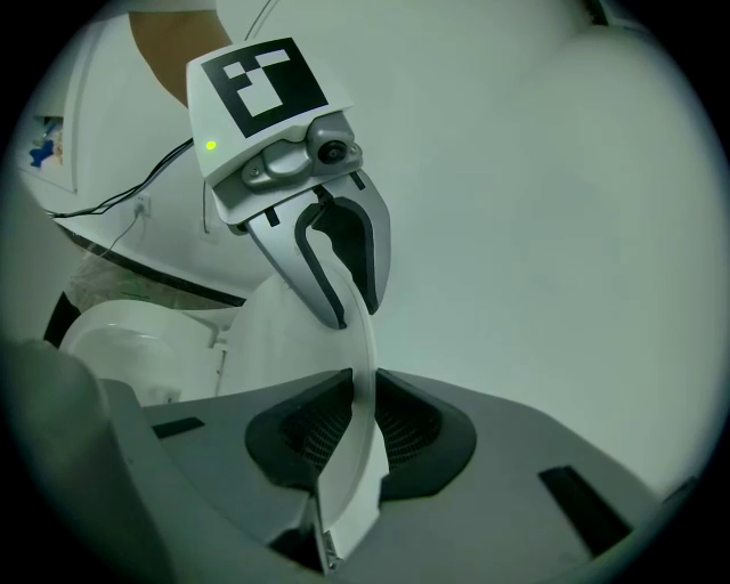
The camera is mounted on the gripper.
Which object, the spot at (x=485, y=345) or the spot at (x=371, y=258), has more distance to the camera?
The spot at (x=485, y=345) is more distant.
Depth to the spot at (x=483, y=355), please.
27.9 cm or so.
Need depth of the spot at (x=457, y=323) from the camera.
I'd estimate 33.9 cm.
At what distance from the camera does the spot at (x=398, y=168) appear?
The camera is 53.1 cm from the spot at (x=398, y=168).
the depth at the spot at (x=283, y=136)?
Maybe 7.2 cm.
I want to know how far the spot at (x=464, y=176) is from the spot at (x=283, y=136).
Estimated: 53.8 cm.
